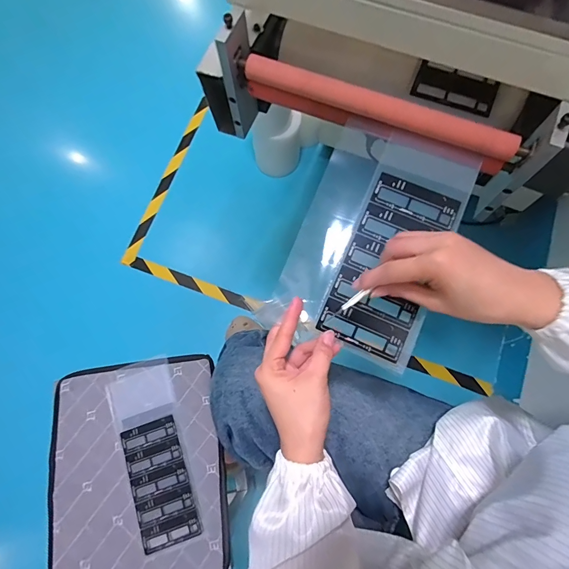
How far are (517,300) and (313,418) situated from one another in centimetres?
18.9

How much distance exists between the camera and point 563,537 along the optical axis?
21.7 cm

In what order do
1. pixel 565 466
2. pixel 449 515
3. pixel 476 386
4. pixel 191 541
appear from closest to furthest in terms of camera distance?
pixel 565 466
pixel 449 515
pixel 191 541
pixel 476 386

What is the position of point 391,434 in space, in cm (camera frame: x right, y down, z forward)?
(13.0, 18.1, 44.6)

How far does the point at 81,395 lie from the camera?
1.998 ft

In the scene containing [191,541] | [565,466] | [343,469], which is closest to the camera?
[565,466]

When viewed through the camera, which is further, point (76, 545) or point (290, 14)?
point (76, 545)

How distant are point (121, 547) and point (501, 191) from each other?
0.71 metres

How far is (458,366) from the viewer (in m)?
1.03

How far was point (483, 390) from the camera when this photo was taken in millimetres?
1006

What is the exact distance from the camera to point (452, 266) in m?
0.27

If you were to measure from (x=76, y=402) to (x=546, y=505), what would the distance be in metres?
0.63

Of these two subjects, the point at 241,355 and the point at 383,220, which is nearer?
the point at 383,220

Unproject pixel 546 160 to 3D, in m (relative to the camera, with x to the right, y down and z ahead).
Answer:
(0.246, -0.116, 0.345)

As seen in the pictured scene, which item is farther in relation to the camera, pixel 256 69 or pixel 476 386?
pixel 476 386

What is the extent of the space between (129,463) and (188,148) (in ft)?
3.14

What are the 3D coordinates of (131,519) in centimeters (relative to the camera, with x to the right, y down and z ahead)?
(-23.3, 35.7, 55.9)

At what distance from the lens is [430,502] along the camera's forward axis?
1.292 feet

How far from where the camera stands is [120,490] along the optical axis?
571mm

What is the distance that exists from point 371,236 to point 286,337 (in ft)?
0.45

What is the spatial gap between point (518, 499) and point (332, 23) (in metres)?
0.45

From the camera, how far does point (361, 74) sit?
43.1 centimetres

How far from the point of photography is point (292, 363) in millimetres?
376
